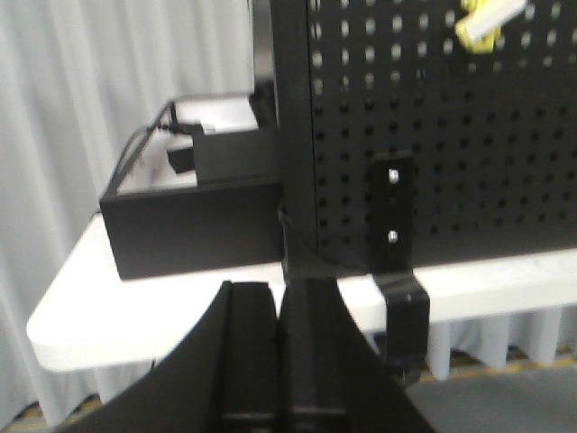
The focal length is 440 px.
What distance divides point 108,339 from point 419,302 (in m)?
0.211

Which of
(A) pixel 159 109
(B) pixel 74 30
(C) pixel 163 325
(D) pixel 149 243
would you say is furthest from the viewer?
(A) pixel 159 109

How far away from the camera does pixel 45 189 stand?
1.009 m

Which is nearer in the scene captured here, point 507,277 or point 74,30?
point 507,277

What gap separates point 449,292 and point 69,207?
962 mm

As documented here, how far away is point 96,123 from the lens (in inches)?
38.80

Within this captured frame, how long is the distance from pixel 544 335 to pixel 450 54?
1.321 meters

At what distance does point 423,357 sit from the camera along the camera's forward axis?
1.047 ft

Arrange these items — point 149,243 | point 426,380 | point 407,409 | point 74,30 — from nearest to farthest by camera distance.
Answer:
point 407,409 < point 149,243 < point 74,30 < point 426,380

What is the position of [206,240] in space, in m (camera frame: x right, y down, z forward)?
(-0.055, 0.033, 0.341)

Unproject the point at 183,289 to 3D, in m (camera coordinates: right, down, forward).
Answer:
(-0.072, 0.069, 0.338)

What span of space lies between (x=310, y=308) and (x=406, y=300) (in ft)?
0.741

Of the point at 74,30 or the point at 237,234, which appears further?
the point at 74,30

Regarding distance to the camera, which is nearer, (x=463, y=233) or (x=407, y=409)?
(x=407, y=409)

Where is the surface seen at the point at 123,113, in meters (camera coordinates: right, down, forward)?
(-0.349, -0.189, 1.012)

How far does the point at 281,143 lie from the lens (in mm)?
283

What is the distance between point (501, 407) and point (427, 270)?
1141 mm

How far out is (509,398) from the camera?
124.5 cm

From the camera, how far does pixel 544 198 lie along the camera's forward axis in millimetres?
320

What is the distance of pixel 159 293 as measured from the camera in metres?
0.336

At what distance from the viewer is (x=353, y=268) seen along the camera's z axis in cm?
32.4

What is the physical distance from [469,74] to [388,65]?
5.2 cm

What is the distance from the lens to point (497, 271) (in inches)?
12.91
